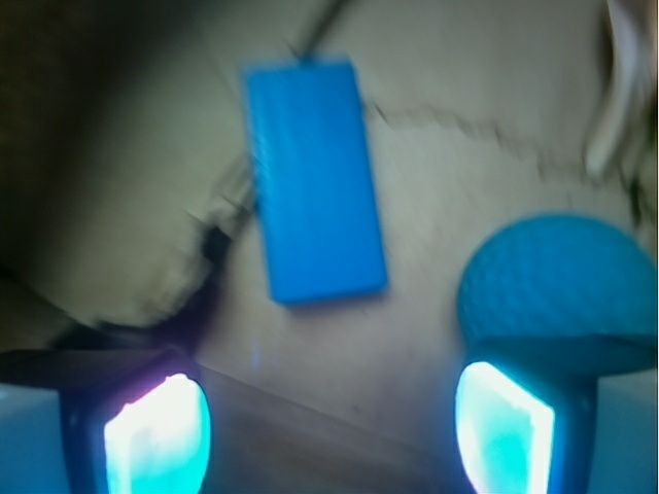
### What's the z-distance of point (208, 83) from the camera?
108 mm

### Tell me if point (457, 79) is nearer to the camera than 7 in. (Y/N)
Y

